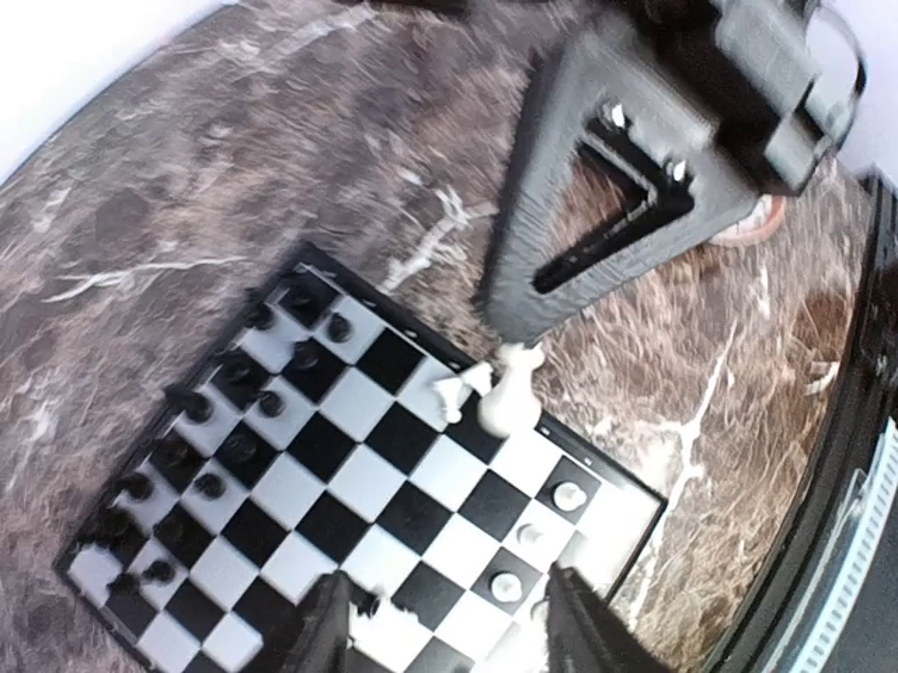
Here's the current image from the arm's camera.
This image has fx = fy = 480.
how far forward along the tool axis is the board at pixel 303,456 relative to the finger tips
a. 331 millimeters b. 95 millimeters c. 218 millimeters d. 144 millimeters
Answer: d.
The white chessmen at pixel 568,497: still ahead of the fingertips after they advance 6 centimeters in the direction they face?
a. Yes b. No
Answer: a.
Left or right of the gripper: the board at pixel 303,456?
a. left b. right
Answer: a.
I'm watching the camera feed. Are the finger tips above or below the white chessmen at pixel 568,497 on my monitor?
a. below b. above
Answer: a.
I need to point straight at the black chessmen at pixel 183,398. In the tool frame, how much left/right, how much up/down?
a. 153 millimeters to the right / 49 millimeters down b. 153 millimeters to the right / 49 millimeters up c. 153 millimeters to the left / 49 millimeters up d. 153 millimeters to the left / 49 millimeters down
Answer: d.
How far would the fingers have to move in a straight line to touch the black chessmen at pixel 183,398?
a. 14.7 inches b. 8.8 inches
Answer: b.
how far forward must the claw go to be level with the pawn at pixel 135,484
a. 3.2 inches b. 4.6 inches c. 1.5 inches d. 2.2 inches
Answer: b.
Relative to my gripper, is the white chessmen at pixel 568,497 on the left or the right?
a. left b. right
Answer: b.
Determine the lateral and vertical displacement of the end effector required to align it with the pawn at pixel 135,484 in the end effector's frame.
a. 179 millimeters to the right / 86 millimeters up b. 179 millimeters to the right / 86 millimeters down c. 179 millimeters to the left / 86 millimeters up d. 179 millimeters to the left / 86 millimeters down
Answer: d.
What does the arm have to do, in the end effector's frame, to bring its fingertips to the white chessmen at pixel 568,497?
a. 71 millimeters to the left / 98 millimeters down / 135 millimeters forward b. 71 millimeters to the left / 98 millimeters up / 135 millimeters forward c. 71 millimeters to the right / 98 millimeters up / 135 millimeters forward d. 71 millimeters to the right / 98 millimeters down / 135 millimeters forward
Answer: d.
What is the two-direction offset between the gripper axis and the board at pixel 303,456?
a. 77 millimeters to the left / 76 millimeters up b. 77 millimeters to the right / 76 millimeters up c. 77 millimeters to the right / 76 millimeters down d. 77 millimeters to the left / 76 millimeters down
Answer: d.
